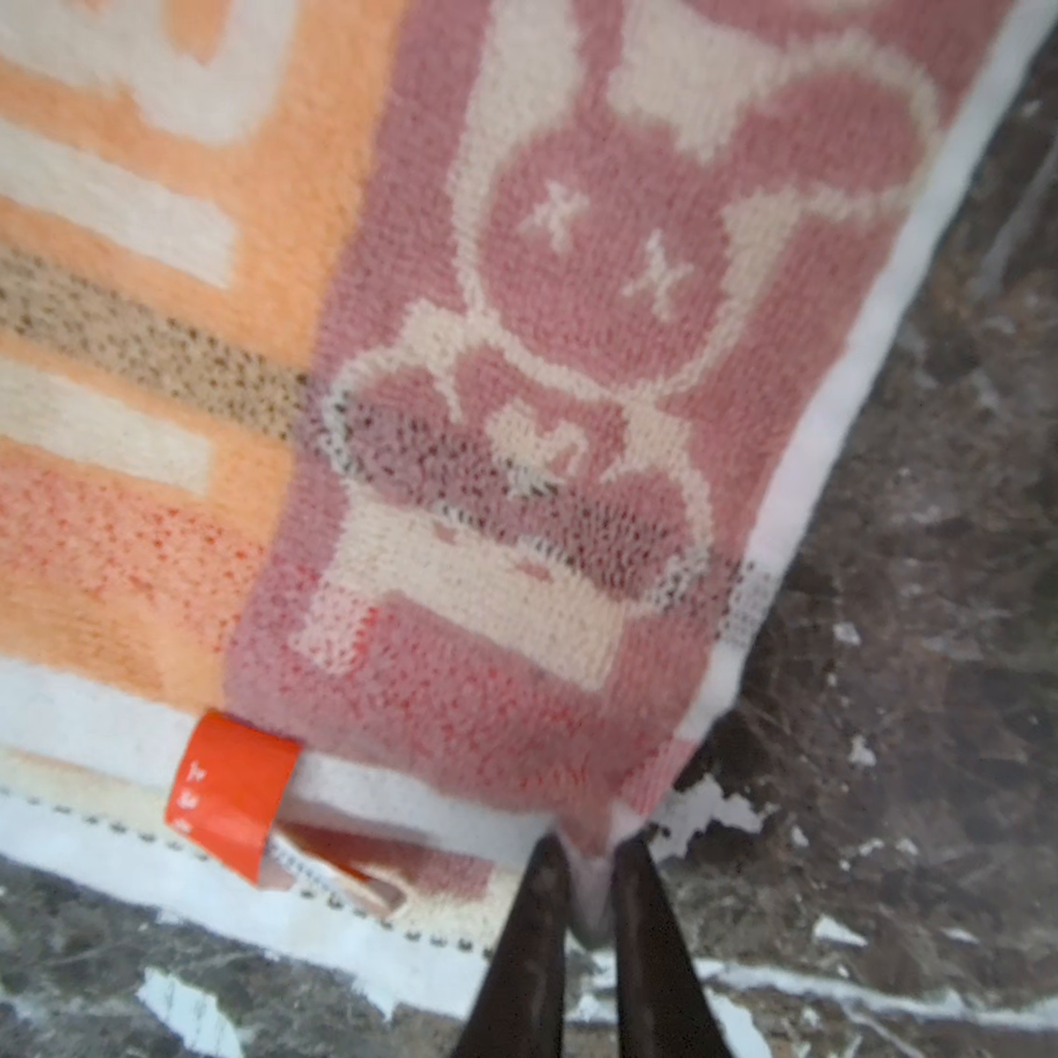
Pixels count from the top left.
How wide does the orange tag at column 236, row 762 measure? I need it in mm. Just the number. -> 14
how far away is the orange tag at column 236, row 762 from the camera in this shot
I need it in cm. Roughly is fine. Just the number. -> 9
